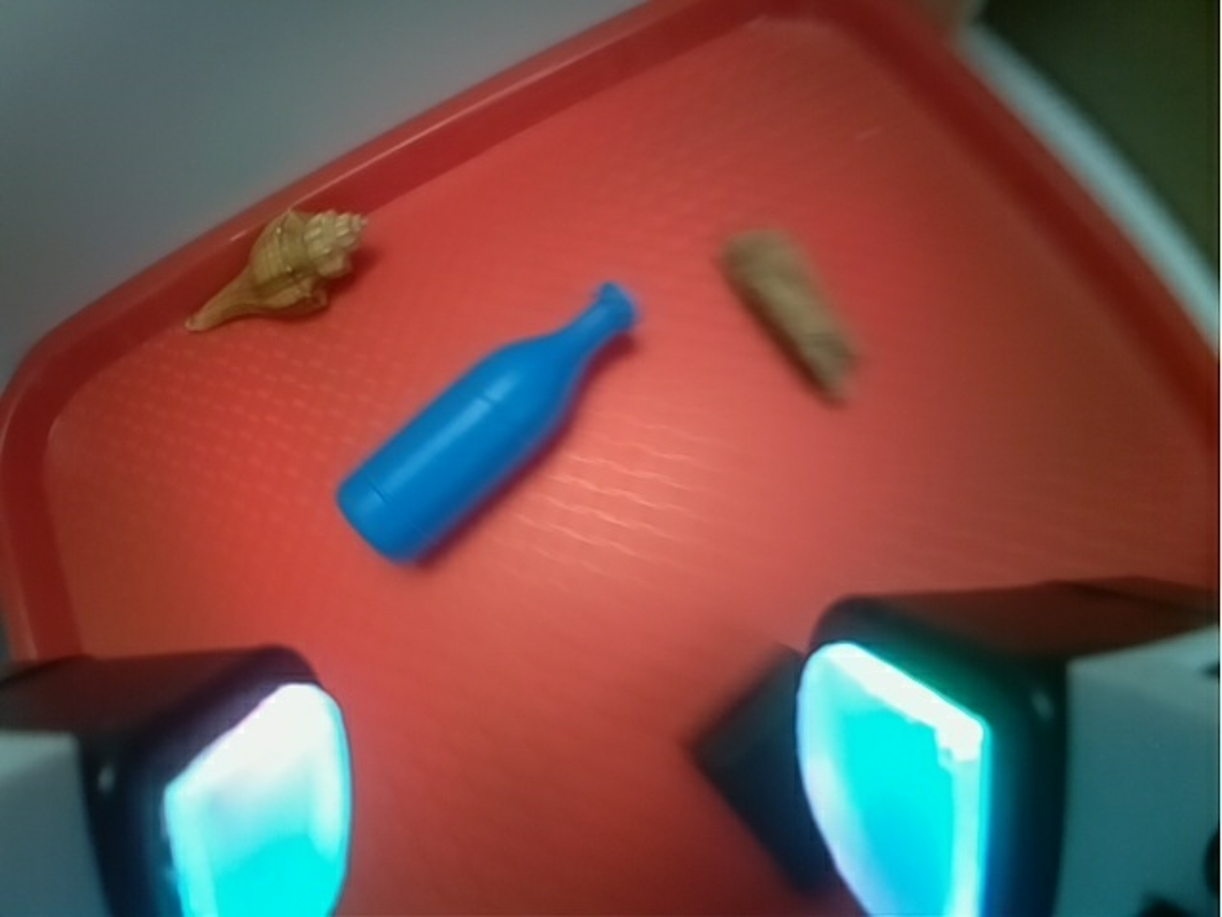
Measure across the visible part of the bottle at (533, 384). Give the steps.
Actual size ~ 11.5 cm
Edges: (363, 536), (630, 299)
Size in the image = sqrt((630 - 363)**2 + (536 - 299)**2) = 357 px
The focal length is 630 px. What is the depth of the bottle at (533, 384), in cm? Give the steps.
Distance = focal length * actual size / size in the image = 630 * 11.5 / 357 = 20.3 cm
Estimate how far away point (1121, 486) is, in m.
0.192
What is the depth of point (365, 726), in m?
0.198
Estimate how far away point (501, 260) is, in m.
0.232
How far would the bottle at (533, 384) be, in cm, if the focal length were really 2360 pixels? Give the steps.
Distance = focal length * actual size / size in the image = 2360 * 11.5 / 357 = 76.0 cm
